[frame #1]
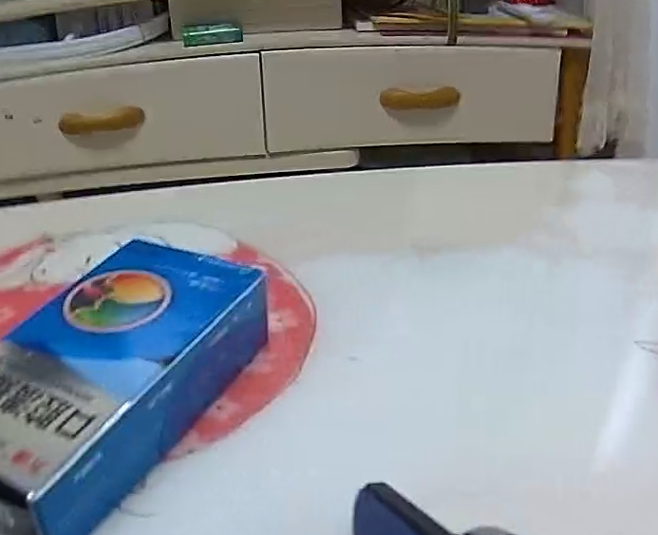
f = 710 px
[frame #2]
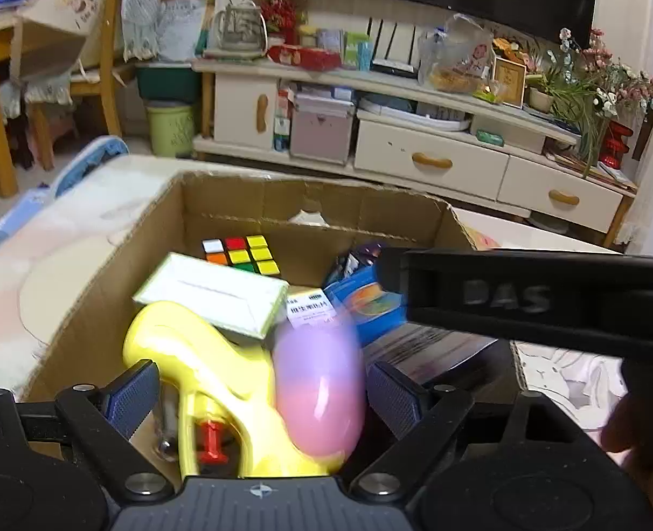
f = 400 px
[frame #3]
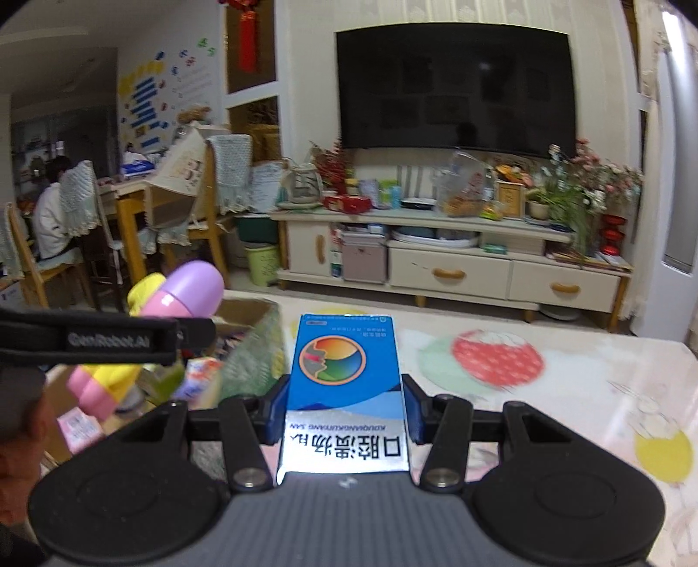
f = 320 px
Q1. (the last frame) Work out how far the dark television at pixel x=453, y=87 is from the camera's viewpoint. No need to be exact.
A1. About 121 cm.

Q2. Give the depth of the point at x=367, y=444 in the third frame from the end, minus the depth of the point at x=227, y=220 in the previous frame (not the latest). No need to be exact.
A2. -12 cm.

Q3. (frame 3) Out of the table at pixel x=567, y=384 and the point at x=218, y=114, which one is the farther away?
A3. The point at x=218, y=114.

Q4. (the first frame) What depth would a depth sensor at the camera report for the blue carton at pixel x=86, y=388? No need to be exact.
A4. About 15 cm.

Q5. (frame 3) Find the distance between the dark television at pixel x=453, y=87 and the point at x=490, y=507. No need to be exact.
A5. About 165 cm.

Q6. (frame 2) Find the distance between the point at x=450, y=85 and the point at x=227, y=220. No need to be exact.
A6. About 123 cm.

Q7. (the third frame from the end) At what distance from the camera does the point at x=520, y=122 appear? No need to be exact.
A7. About 125 cm.

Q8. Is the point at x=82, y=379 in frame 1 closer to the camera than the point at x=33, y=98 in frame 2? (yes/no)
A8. Yes.

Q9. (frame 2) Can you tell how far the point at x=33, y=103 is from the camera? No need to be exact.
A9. About 110 cm.

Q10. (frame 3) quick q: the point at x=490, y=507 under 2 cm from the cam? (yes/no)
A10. No.

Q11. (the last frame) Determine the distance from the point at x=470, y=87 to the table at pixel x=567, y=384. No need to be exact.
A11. About 143 cm.

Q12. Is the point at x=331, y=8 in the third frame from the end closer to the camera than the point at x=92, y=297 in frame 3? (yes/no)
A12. Yes.

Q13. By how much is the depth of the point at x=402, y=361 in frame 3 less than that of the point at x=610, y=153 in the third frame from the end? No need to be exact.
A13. 86 cm.

